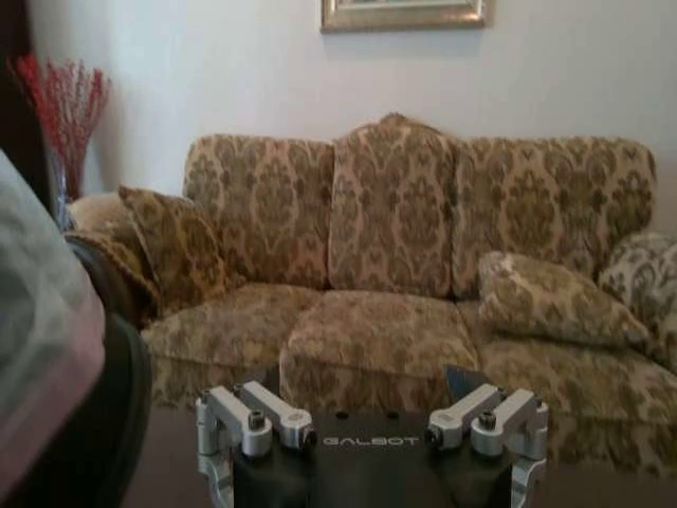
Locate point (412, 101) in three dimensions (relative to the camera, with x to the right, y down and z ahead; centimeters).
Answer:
(36.2, -60.2, 175.0)

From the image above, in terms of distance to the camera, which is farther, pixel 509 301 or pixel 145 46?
pixel 145 46

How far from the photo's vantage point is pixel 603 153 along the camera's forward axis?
1.356 metres

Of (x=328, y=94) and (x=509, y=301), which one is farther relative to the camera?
(x=328, y=94)

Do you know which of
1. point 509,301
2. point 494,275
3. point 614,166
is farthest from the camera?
point 614,166

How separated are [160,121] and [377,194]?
138.0 centimetres

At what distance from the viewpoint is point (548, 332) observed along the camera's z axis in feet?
3.328

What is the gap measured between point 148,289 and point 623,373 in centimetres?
145.2

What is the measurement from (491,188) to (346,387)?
0.923 meters

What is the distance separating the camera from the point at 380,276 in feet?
4.920

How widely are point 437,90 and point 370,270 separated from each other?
2.586ft

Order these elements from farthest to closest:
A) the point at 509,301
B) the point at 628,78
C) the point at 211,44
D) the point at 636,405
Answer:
the point at 211,44 > the point at 628,78 > the point at 509,301 > the point at 636,405

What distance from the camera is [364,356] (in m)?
0.954

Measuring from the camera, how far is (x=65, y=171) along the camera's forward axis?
1.933m

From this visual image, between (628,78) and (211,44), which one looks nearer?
(628,78)

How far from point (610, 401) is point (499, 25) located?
4.492 ft

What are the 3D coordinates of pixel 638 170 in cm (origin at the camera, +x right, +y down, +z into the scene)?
(115.4, -25.5, 132.3)

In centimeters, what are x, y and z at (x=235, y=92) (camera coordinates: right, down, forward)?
(-58.9, -69.6, 191.7)

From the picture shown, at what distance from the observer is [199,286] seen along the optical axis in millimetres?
1319

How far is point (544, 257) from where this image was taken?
1.368 meters

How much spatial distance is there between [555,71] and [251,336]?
5.366 ft

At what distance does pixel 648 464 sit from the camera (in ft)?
2.640

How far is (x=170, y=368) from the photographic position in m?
1.045
